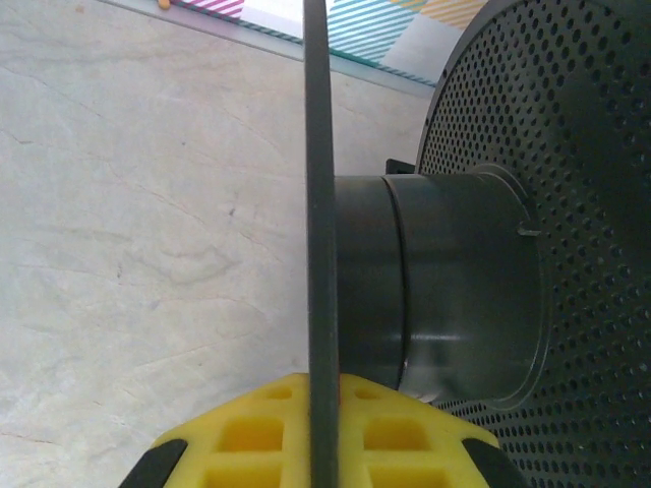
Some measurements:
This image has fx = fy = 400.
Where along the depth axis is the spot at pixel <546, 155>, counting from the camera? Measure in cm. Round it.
Its depth is about 11 centimeters.
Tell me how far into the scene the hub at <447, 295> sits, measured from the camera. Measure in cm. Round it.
Approximately 11 centimeters.
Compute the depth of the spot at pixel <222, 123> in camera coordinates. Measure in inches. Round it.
Estimated at 16 inches.
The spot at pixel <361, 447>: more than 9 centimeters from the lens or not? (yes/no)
no
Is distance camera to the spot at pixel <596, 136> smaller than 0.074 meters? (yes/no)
no
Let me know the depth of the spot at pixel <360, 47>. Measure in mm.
It's 476 millimeters away.
